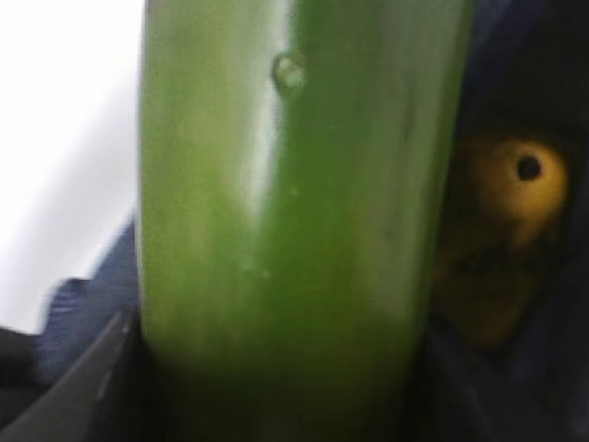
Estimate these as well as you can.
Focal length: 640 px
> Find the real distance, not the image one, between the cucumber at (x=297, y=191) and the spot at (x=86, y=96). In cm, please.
About 37.9 cm.
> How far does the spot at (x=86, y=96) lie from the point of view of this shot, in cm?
It's roughly 42.7 cm from the lens.
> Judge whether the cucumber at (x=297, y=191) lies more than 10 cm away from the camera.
No
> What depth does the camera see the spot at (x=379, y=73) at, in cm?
Somewhere near 8.2 cm.
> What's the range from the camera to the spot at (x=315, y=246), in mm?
I'd say 86 mm.
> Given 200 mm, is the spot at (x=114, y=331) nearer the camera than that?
Yes
